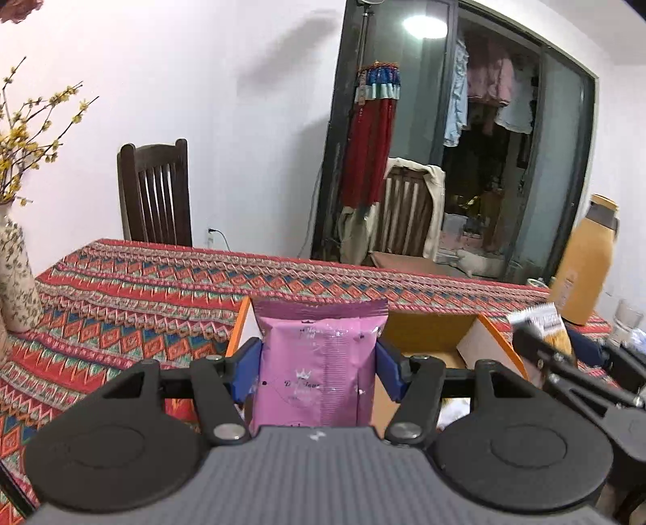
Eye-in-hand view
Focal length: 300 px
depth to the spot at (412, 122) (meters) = 1.82
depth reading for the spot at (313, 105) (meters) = 1.65
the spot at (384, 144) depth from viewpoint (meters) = 1.38
